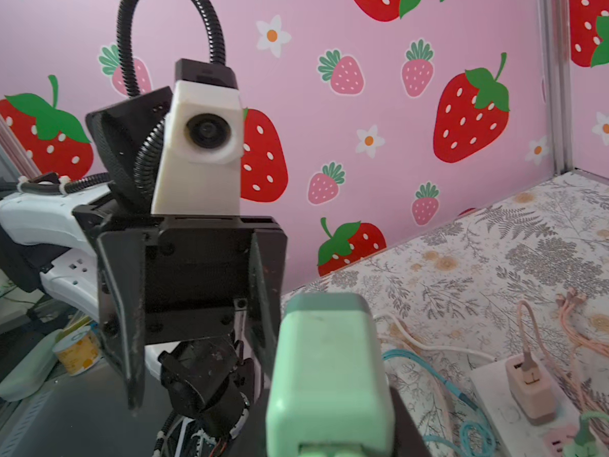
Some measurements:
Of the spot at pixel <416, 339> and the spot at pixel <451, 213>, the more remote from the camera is the spot at pixel <451, 213>.
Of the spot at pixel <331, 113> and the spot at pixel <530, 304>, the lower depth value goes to the spot at pixel <530, 304>.
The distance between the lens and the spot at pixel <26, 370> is 79.5 centimetres.
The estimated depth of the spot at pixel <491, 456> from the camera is 35.2 centimetres.
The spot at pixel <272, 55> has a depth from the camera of 62.0 centimetres.
